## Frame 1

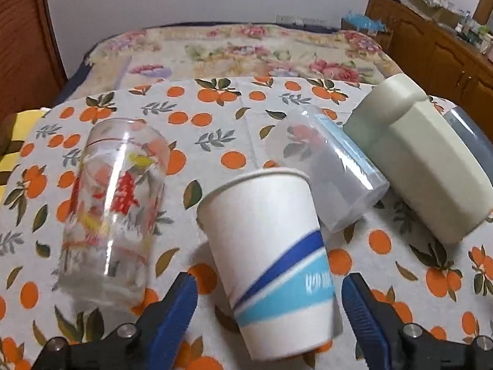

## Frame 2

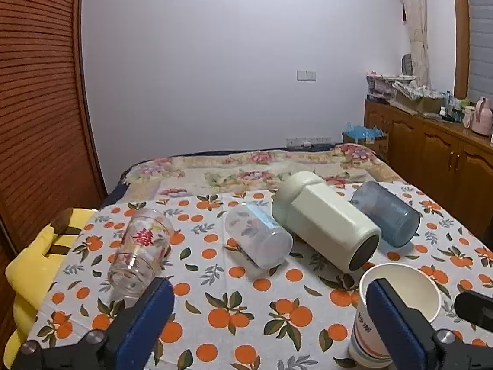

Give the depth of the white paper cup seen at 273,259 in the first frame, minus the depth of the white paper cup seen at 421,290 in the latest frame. -3.0 inches
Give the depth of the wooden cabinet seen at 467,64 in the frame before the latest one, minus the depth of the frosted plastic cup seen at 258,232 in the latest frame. 28.2 inches
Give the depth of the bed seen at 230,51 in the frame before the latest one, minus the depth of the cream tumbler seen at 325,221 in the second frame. 22.5 inches
